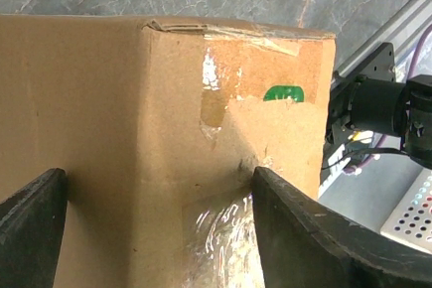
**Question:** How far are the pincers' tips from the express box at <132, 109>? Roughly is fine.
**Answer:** 0.04 m.

